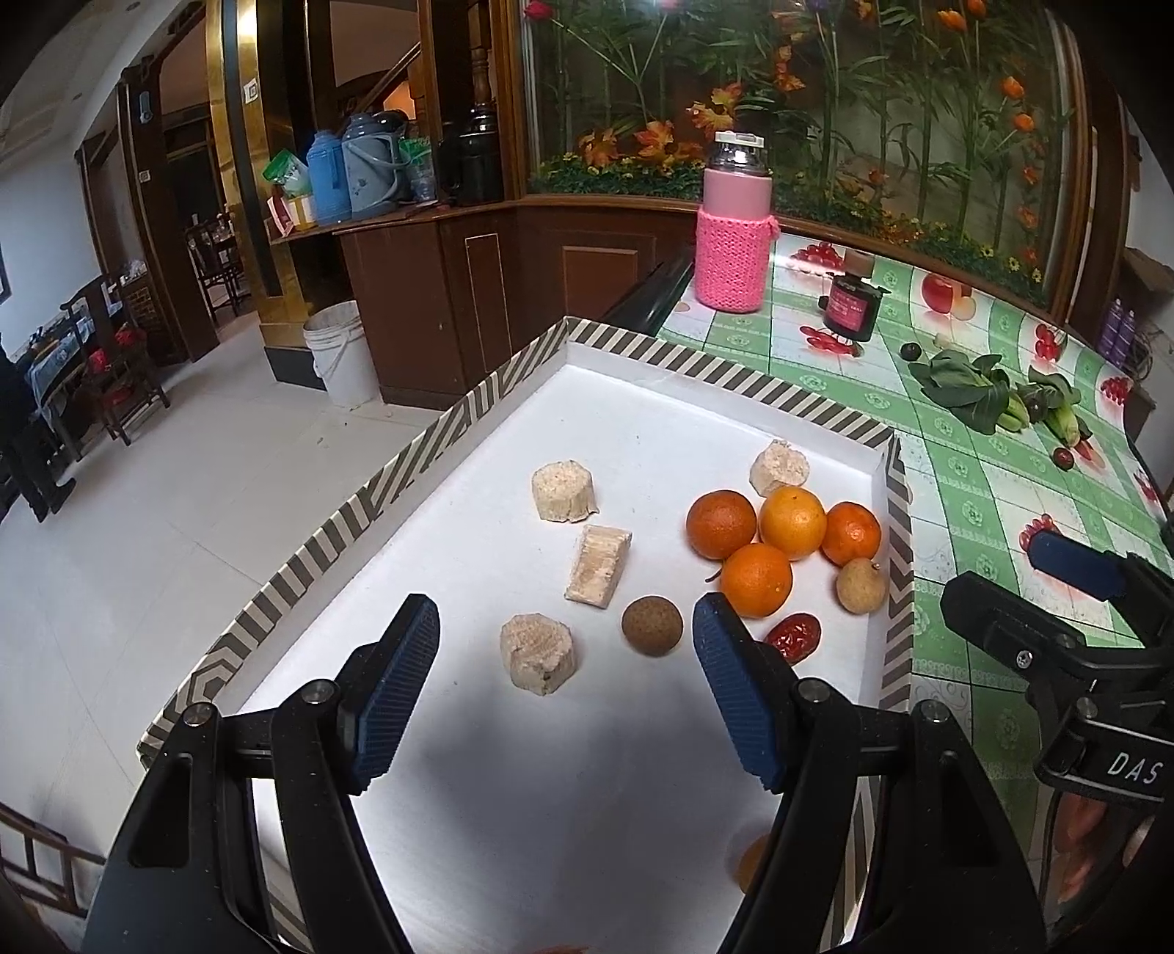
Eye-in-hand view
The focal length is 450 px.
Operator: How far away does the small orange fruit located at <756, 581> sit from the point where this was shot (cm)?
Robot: approximately 16.0 centimetres
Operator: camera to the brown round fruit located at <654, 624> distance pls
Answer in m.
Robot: approximately 0.156 metres
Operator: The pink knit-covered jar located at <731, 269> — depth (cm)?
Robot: approximately 38.3 centimetres
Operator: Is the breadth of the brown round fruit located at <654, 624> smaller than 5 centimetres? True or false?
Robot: true
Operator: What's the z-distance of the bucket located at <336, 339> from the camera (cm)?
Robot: approximately 151.5 centimetres
